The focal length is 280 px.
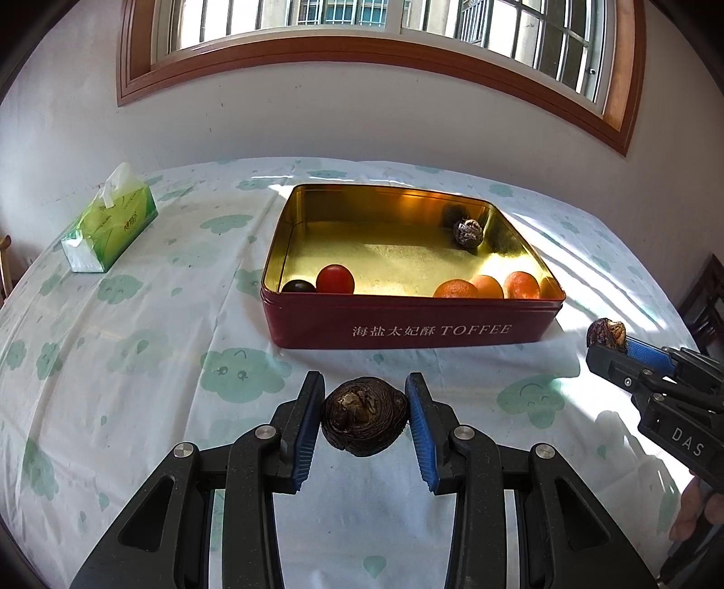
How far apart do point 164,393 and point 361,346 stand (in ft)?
0.48

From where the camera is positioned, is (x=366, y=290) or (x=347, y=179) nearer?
(x=366, y=290)

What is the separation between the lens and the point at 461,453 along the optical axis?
0.229 feet

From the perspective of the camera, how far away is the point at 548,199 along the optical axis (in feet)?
1.68

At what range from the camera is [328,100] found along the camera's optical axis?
0.50 meters

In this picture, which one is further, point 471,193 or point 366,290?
point 471,193

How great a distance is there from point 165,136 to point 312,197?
63.3 centimetres

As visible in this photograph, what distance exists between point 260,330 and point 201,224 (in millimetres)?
205

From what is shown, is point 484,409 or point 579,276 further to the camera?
point 579,276

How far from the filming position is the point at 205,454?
6.8cm

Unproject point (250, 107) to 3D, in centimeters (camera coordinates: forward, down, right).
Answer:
(49.9, -47.3, -26.9)

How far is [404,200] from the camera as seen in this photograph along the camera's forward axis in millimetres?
302

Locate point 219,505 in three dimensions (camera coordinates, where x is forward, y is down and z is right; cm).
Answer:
(10.9, 11.0, -8.0)

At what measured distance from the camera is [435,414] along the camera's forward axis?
0.286ft

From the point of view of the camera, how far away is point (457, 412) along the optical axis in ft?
0.55

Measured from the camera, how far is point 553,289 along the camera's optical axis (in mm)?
200

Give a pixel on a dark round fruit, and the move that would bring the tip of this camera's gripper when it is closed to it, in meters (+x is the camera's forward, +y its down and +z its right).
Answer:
(364, 417), offset (-0.031, 0.007, 0.001)

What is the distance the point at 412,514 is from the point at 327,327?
125 millimetres
